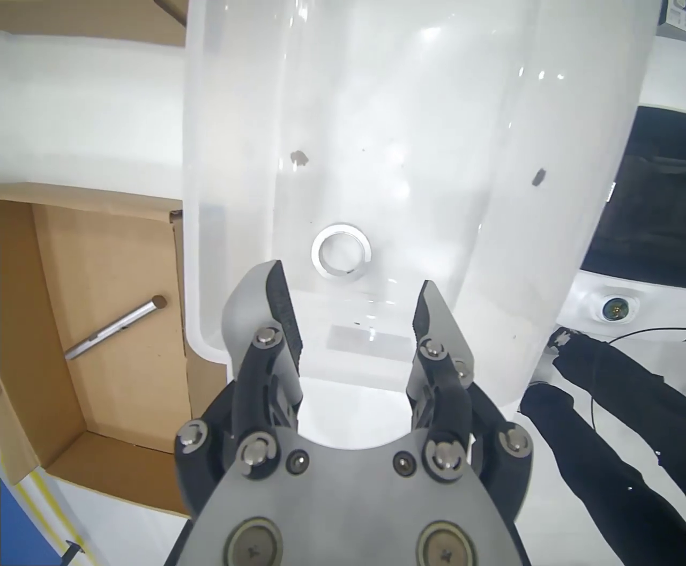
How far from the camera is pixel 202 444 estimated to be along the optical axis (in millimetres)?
69

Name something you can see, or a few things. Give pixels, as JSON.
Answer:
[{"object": "flat metal ring", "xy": [341, 259]}, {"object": "clear plastic tray", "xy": [242, 159]}]

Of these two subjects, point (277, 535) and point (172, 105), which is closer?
point (277, 535)

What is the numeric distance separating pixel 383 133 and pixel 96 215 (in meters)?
0.263

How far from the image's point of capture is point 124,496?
0.252 metres

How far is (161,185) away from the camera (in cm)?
21.7

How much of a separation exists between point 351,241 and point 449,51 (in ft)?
0.515

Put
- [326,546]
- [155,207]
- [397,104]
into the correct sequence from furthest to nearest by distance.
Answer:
[397,104] → [155,207] → [326,546]

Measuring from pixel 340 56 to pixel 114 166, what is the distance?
0.691 feet

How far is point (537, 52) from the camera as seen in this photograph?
0.171 m

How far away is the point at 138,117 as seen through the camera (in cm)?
19.9

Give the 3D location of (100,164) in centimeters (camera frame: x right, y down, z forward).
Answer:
(-21.2, -10.6, 21.3)

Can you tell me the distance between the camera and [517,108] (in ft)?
0.606

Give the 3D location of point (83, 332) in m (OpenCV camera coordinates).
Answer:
(-0.279, 0.051, 0.263)

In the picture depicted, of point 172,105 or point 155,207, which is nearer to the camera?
point 155,207

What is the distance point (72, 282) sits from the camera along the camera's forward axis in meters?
0.244

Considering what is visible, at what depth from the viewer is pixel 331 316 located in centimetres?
24.6

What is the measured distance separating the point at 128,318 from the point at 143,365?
0.200ft
